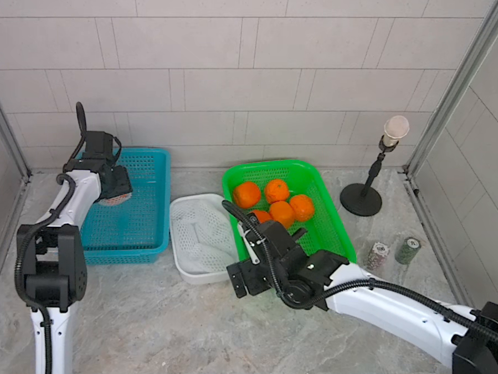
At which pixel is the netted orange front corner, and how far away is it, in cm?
(303, 207), 106.1 cm
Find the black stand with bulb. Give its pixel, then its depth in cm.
(361, 200), 114.1 cm
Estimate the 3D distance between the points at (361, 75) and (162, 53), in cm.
50.0
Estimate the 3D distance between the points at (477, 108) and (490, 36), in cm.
16.4
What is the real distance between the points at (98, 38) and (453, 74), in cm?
87.5
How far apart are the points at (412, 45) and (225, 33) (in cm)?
44.4
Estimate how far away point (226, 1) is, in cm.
89.5
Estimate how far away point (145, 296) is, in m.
0.962
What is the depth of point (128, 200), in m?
1.031
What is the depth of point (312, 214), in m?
1.066
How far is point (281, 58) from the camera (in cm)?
99.6
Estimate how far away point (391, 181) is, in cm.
119.8
